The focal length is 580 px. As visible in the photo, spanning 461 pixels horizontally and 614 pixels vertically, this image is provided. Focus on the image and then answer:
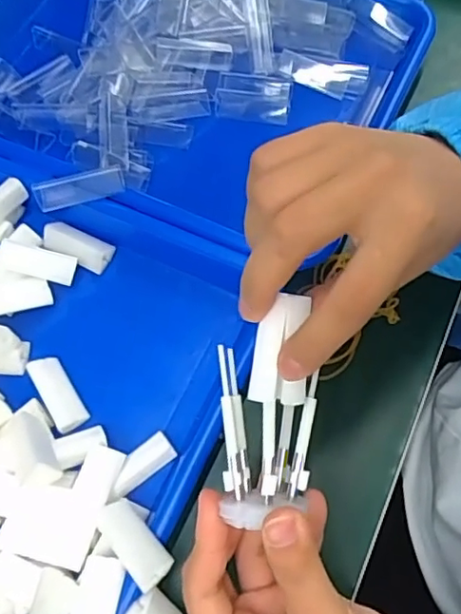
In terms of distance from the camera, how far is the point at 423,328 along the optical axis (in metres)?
0.361

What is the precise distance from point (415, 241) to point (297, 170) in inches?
2.10

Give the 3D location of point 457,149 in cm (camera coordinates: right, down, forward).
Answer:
(10.3, -7.1, 25.0)

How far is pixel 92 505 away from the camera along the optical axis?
320 millimetres

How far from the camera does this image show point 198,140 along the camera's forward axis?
435 millimetres

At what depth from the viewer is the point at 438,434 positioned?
40.0cm

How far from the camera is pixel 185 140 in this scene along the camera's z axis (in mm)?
429

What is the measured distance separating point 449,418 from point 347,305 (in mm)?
231

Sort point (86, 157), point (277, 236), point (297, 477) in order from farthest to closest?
point (86, 157) → point (297, 477) → point (277, 236)

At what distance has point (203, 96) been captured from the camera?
432mm

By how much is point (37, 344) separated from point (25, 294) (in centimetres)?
3.2

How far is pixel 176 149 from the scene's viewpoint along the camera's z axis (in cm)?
43.5

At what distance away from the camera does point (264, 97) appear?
1.397 ft

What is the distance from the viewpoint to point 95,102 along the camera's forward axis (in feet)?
1.386

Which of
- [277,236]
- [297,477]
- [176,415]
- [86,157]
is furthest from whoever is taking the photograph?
[86,157]

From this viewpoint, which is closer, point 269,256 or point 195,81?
point 269,256

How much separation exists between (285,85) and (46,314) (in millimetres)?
233

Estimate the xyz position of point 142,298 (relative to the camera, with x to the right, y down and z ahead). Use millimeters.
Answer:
(-57, -6, 388)

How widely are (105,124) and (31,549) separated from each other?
0.280m

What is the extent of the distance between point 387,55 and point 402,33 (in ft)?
0.071

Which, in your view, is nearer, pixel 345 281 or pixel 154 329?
pixel 345 281

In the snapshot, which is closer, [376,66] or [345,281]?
[345,281]

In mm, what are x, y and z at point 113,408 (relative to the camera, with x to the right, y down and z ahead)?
(-70, 61, 360)
